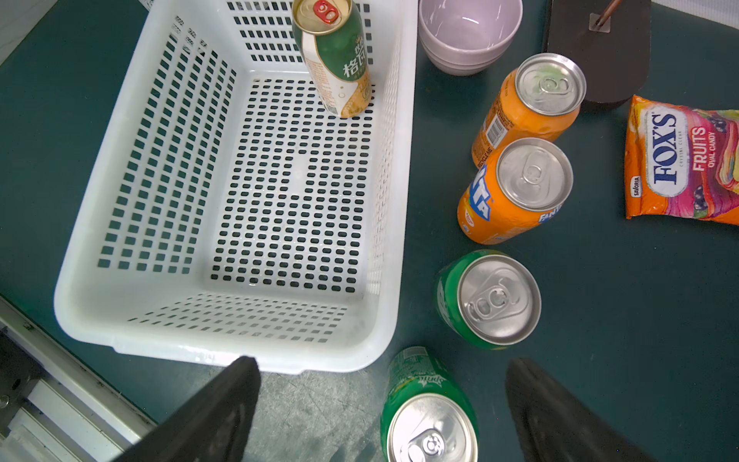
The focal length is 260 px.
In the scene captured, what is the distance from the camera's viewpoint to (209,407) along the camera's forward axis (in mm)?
72

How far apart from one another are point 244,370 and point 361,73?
28.3cm

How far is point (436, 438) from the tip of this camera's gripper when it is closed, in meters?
0.10

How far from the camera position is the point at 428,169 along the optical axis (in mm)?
328

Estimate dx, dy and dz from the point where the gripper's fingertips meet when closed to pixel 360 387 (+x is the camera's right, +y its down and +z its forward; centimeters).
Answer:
(-1.6, 10.9, 18.2)

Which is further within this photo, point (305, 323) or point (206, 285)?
point (206, 285)

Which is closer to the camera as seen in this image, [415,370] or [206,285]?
[415,370]

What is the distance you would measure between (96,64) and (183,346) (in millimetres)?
463

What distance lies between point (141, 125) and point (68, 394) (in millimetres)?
298

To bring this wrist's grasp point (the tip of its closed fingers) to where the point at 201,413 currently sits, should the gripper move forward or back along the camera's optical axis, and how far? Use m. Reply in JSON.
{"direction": "back", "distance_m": 0.026}

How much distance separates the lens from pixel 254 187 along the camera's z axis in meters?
0.33

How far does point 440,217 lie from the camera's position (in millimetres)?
314

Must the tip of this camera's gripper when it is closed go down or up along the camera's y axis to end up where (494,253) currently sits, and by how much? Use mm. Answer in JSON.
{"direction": "up", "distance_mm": 32}

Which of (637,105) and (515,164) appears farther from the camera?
(637,105)

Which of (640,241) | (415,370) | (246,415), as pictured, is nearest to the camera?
(246,415)

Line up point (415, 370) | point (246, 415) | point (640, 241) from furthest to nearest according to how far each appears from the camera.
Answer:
point (640, 241) → point (415, 370) → point (246, 415)

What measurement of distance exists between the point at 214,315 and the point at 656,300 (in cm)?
45.3

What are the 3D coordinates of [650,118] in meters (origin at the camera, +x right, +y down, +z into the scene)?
(0.320, -0.117, 0.300)

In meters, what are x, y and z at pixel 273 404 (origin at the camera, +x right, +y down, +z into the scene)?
(-0.109, 0.177, 0.277)

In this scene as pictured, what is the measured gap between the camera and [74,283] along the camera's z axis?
203 mm

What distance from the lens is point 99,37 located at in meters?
0.40

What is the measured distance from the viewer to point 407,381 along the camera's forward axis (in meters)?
0.18

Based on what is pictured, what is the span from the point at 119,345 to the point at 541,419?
26.7 cm

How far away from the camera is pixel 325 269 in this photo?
0.31 metres

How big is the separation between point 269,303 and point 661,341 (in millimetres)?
414

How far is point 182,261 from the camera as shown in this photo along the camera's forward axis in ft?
0.94

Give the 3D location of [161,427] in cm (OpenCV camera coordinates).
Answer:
(-5.2, 4.6, 6.3)
